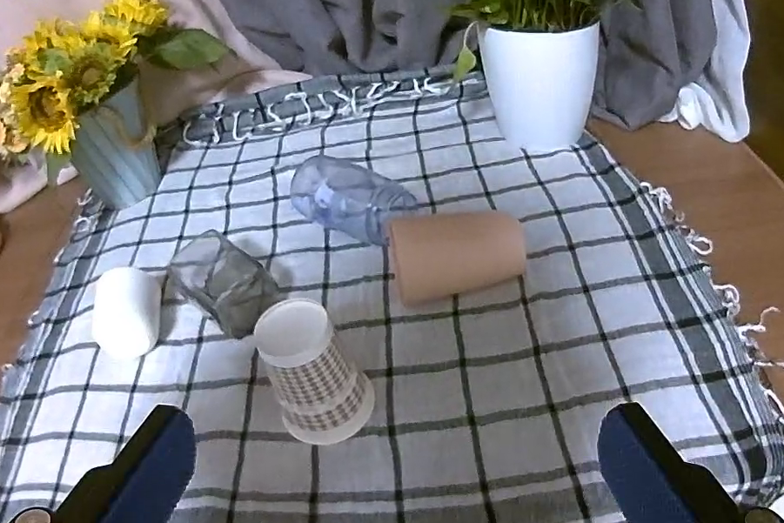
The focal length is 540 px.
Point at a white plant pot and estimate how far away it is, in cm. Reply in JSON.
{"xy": [540, 77], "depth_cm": 53.2}
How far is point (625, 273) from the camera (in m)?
0.445
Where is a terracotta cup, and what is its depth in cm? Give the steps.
Position in the image: (448, 253)
Opposite edges: (392, 263), (525, 246)
Apparent size = sqrt((525 - 392)**2 + (263 - 246)**2) = 134 px
True size ~ 11.1 cm
Depth = focal length * true size / apparent size = 540 * 11.1 / 134 = 44.7 cm
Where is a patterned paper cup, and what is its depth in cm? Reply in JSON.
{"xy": [323, 391], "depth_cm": 34.4}
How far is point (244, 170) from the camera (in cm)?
68.3
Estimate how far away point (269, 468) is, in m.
0.364
